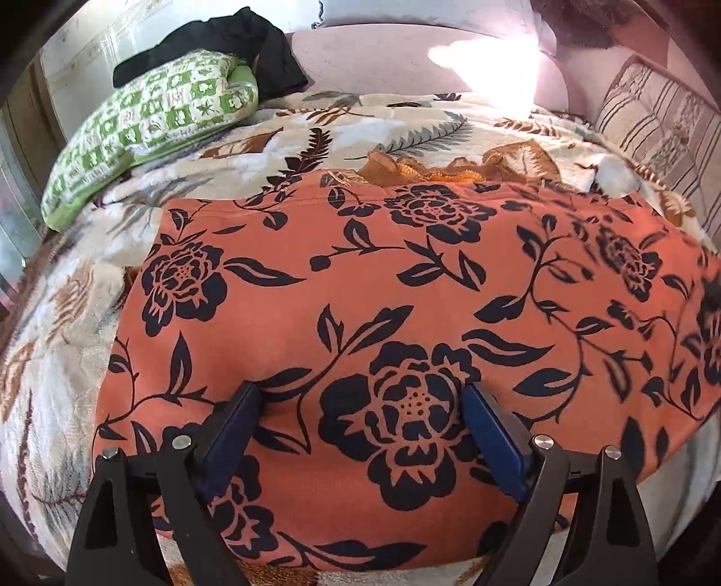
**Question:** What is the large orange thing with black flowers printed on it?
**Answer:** It is a piece of fabric, possibly a garment, spread out on the bed.

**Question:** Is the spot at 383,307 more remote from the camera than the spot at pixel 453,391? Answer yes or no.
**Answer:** Yes.

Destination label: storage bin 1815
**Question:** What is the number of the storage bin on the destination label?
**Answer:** 1815

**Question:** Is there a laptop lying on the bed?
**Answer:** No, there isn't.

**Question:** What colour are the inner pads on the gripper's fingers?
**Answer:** Dark blue.

